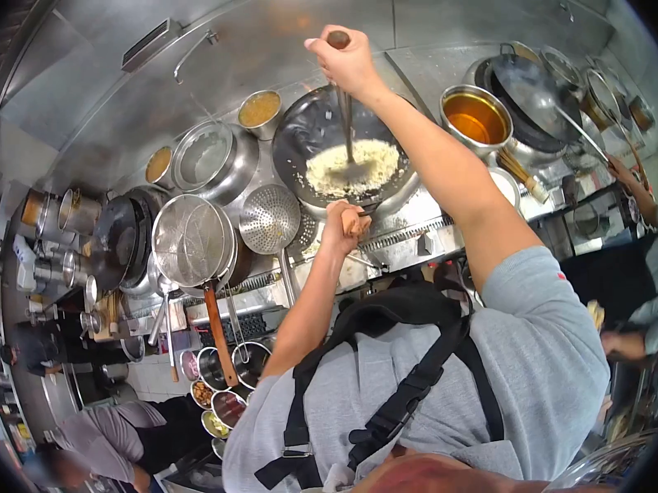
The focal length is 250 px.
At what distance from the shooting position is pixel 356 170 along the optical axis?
628 millimetres

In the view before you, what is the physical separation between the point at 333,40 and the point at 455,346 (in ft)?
1.185

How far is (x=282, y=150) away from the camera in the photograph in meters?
0.712

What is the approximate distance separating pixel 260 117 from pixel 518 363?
3.289ft

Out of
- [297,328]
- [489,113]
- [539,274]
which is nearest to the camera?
[539,274]

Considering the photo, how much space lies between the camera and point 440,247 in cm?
71.3

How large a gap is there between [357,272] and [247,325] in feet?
3.729

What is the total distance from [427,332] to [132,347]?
1.864m

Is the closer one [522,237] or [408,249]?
[522,237]

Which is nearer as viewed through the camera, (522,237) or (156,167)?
(522,237)

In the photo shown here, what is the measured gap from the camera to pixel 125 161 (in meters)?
1.124

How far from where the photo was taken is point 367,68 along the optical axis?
260 millimetres

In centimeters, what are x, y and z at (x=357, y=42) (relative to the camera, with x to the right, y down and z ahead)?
(3.8, -25.2, 23.6)

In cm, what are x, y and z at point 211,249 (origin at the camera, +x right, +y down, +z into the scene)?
(-36.0, 1.2, 72.2)

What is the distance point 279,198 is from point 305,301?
0.484m

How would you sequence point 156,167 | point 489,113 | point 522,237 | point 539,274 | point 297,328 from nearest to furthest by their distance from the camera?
point 539,274 < point 522,237 < point 297,328 < point 489,113 < point 156,167

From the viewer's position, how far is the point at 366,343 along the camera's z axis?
0.289 m

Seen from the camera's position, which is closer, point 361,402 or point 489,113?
point 361,402

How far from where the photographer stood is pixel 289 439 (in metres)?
0.189

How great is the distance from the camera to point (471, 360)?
175mm

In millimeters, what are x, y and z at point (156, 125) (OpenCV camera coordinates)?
(-987, -689, 1075)

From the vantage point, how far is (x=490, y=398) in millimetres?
140

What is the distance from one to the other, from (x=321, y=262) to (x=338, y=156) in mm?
345
